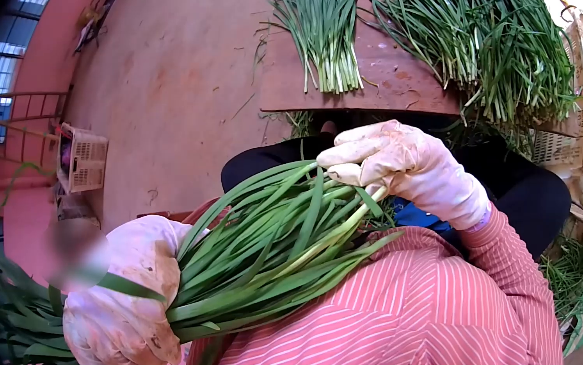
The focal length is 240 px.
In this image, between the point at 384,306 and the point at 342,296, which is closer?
the point at 384,306

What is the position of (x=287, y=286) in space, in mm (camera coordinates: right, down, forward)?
(-5, 74, 160)

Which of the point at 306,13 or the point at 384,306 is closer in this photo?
the point at 384,306

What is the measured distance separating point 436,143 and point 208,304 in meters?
0.222

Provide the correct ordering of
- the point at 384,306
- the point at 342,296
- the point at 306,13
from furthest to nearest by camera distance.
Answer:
the point at 306,13 → the point at 342,296 → the point at 384,306

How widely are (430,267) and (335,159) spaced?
0.494 feet

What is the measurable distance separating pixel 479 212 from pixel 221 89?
108.7 centimetres

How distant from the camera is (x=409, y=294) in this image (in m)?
0.181

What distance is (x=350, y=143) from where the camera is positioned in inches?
9.07

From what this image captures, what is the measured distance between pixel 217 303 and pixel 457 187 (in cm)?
21.7

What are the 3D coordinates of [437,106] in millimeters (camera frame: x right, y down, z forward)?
(275, -150, 382)

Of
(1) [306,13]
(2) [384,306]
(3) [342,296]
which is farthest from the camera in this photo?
(1) [306,13]

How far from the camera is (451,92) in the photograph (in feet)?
1.191

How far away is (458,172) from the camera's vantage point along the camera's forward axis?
0.183 m

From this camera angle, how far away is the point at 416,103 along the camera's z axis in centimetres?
39.5

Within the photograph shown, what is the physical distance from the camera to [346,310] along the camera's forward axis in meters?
0.184

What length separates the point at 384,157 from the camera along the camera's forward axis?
0.196m

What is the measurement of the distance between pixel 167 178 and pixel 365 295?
1.239m

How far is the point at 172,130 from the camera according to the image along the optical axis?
3.780 ft

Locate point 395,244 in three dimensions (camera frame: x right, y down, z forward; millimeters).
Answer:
(154, 94, 327)

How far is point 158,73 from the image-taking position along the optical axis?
4.107 ft

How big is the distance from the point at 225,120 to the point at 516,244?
1053 millimetres
